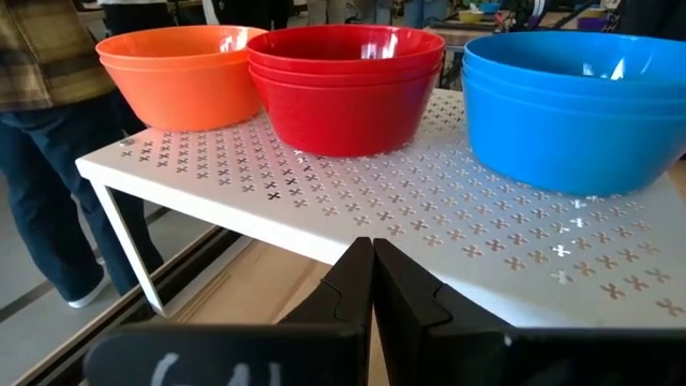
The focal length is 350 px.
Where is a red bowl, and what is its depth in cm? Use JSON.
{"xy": [337, 48], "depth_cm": 26.6}
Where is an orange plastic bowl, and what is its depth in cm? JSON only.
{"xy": [198, 46], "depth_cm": 30.8}
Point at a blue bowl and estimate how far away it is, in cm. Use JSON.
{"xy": [575, 153], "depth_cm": 15.3}
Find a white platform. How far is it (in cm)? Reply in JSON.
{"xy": [563, 261], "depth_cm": 13.9}
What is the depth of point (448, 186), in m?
0.188
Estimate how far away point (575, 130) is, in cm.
14.6
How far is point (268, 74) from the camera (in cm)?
18.9
